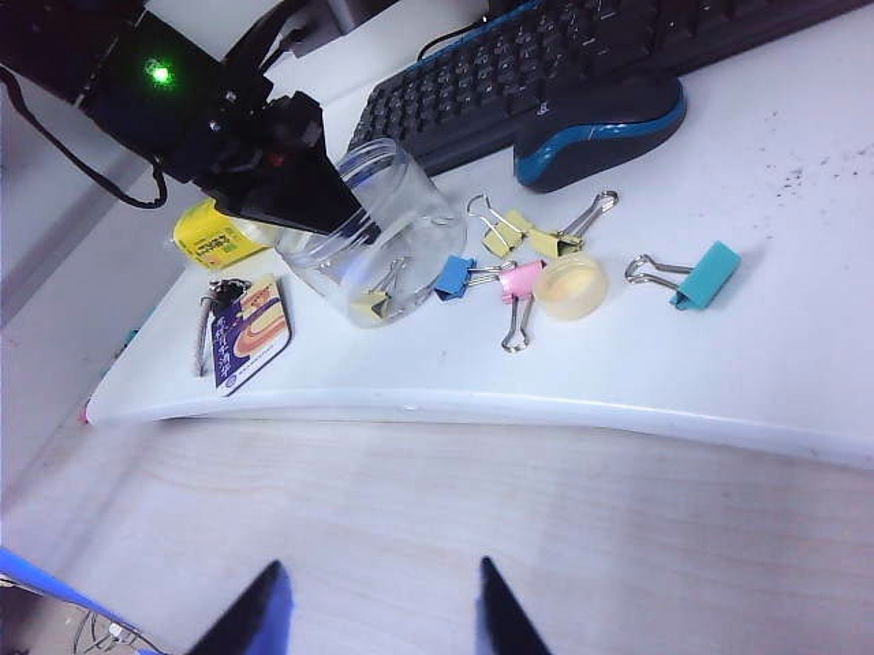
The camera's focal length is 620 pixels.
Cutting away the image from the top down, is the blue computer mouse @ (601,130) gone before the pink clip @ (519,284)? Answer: Yes
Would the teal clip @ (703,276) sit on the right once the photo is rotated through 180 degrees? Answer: No
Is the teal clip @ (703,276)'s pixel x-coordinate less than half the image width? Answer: No
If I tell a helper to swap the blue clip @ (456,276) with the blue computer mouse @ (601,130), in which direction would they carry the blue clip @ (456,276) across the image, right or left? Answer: Right
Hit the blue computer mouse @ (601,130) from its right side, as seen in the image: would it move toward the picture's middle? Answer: Yes
